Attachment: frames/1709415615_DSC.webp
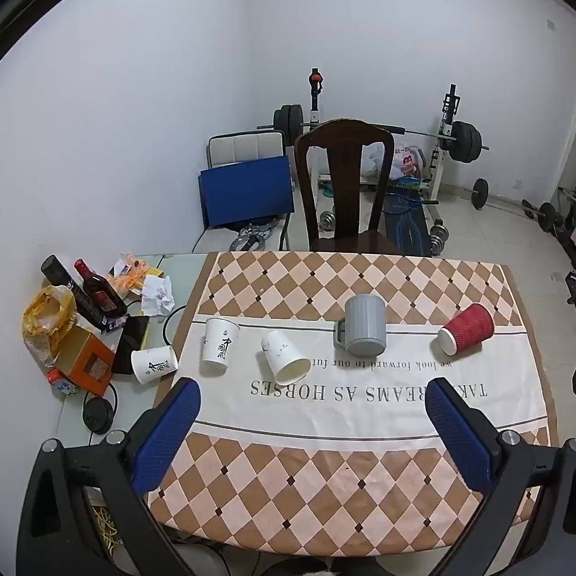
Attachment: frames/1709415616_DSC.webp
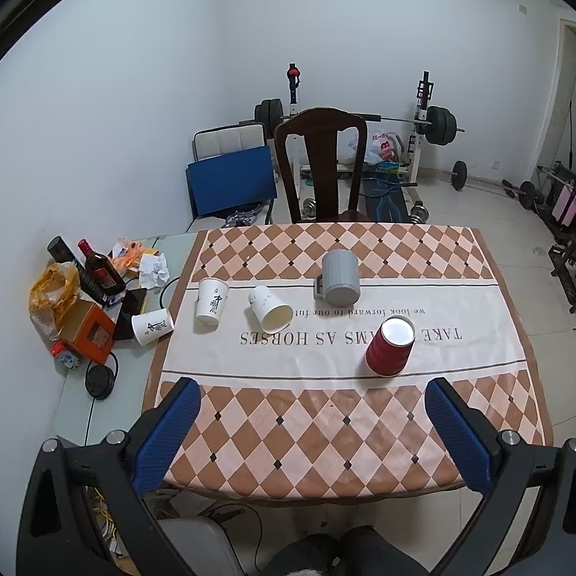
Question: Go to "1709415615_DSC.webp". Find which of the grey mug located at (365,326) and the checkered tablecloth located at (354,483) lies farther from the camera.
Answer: grey mug

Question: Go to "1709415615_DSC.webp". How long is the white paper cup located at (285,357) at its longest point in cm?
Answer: 10.6

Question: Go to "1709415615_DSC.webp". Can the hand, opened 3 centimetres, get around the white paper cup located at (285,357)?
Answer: no

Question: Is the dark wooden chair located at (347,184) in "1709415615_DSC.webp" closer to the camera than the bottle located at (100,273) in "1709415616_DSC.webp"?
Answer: no

